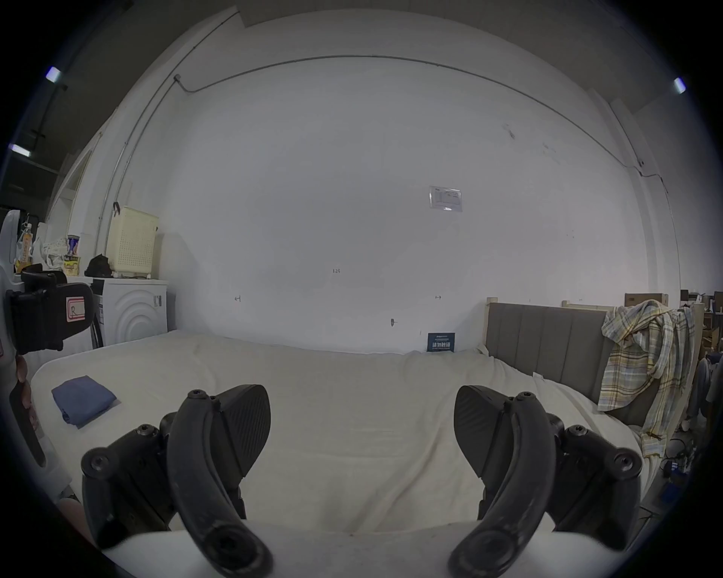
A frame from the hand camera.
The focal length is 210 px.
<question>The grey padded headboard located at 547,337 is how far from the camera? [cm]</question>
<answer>62cm.</answer>
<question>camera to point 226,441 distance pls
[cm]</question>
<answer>5cm.</answer>
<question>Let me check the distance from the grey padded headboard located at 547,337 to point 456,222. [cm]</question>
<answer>89cm.</answer>
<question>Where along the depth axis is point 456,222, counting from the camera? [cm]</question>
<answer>125cm.</answer>
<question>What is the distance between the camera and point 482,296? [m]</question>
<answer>1.23m.</answer>
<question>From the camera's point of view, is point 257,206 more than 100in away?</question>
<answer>No.</answer>
